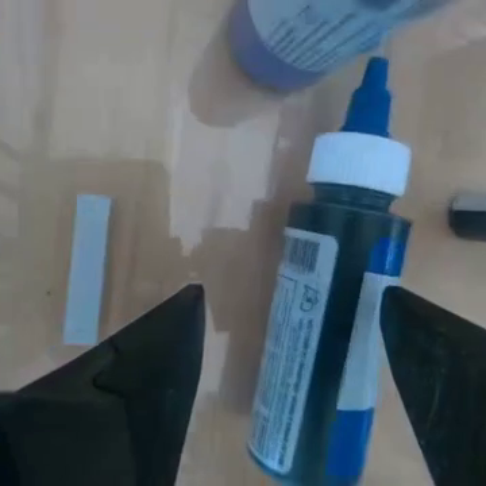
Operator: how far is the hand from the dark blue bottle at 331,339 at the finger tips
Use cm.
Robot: about 1.1 centimetres
